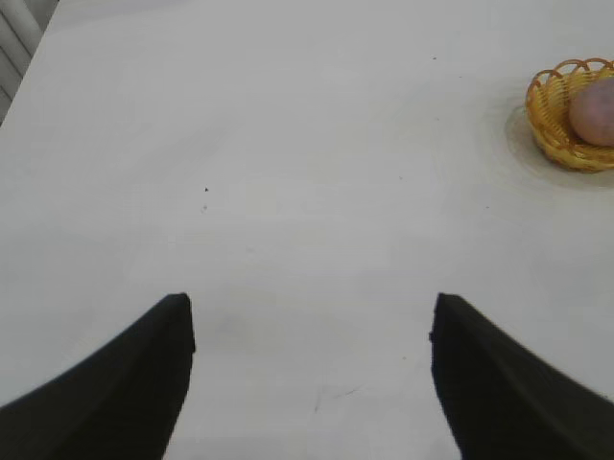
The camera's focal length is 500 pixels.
I need to know which is nearer the camera, pixel <237, 123> or pixel <102, 360>.
Answer:
pixel <102, 360>
distance from camera to pixel <128, 201>, in centimeters?
Answer:
~42.6 centimetres
Tell me: pixel <76, 341> or pixel <188, 102>, which is nearer the camera?
Answer:
pixel <76, 341>
the depth at pixel <193, 44>, in centimeters?
Answer:
~55.1 centimetres
